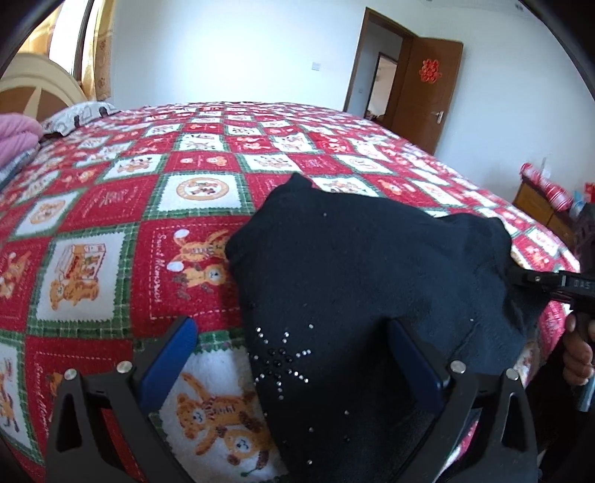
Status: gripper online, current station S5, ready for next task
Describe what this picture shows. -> A gripper is near a dark cloth item with shiny studs, lying on a bed with a red and white teddy-bear cover, in a room with pale walls and an open brown door.
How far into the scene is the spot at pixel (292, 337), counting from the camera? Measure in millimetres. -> 98 mm
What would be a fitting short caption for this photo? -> Dark garment on a patterned bed
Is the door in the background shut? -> No, the door is standing open.
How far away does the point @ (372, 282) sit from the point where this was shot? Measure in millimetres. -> 122 mm
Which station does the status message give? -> S5
